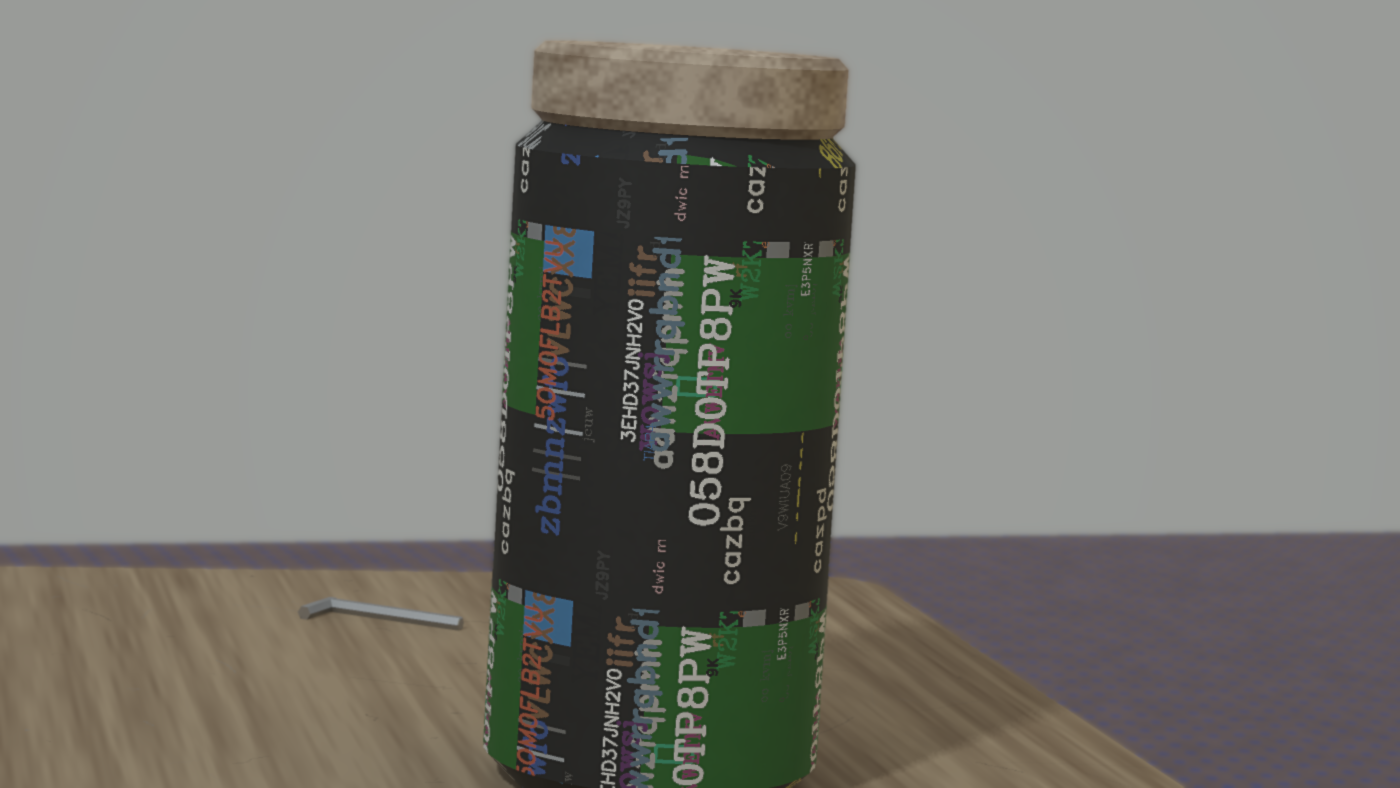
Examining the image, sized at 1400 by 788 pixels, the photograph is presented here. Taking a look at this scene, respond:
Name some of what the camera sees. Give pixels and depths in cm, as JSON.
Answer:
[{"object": "hex key", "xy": [380, 613], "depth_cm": 75.3}]

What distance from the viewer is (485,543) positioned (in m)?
5.239

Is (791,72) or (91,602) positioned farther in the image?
(91,602)

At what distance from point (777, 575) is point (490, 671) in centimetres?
6.1

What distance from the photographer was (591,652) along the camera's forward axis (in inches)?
23.02

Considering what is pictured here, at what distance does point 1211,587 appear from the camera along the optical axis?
5.245m

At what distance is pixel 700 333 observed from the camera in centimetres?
57.5

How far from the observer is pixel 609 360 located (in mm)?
577

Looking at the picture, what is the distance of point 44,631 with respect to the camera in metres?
0.719

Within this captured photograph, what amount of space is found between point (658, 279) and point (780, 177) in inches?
1.15

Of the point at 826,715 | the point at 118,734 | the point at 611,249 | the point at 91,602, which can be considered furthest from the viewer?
the point at 91,602

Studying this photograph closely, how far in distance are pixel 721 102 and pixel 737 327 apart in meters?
0.041

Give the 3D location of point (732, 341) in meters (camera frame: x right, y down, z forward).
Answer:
(0.006, -0.010, 0.577)

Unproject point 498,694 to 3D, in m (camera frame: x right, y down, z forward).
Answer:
(-0.039, 0.058, 0.603)

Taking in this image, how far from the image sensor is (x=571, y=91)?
581 millimetres

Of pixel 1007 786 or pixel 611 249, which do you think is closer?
pixel 611 249

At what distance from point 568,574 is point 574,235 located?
6.3 centimetres

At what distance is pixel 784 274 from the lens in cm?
58.0
